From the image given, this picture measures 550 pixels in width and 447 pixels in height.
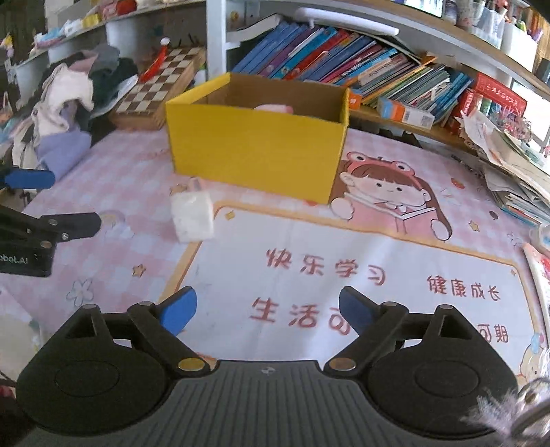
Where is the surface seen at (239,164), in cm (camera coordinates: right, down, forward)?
(-3.6, -8.5, 33.2)

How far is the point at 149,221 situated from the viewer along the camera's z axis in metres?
0.304

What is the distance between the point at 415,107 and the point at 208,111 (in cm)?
53.4

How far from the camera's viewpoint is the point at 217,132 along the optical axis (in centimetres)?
30.5

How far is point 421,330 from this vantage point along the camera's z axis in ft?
0.245

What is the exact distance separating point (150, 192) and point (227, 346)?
0.819 feet

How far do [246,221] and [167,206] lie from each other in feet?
0.364

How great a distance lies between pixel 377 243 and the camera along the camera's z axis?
296 millimetres

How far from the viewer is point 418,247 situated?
293 millimetres

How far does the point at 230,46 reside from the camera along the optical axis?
51.3 cm

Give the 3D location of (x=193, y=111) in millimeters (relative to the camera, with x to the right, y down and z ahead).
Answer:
(-93, -149, 292)

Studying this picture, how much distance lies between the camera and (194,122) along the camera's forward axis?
30.3 centimetres

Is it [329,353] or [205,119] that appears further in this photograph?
[205,119]

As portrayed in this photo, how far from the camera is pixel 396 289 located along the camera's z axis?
24.9cm

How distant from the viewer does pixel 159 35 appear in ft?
2.302

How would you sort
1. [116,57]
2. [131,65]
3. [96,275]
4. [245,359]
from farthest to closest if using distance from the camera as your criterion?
[131,65] → [116,57] → [96,275] → [245,359]

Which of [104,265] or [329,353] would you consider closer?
[329,353]

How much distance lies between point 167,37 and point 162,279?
92.5 cm

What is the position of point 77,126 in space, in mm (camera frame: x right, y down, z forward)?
(-430, -233, 431)

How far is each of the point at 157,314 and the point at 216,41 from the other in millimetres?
601

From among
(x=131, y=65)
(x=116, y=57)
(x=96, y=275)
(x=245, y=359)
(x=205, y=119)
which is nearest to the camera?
(x=245, y=359)

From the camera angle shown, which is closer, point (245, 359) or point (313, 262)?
point (245, 359)

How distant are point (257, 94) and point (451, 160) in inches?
19.05
